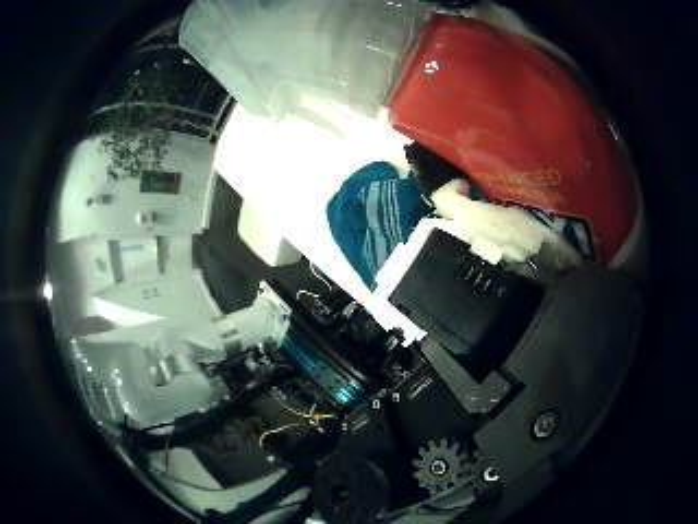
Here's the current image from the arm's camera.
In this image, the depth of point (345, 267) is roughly 383 millimetres.
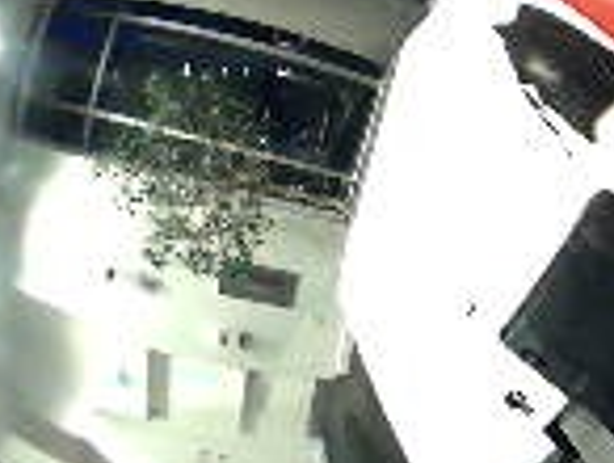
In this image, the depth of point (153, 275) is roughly 3052 millimetres.
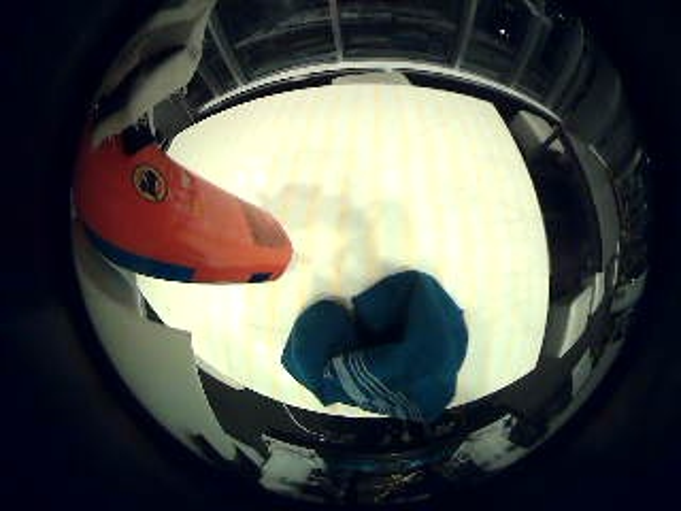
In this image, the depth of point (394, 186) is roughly 338 millimetres.
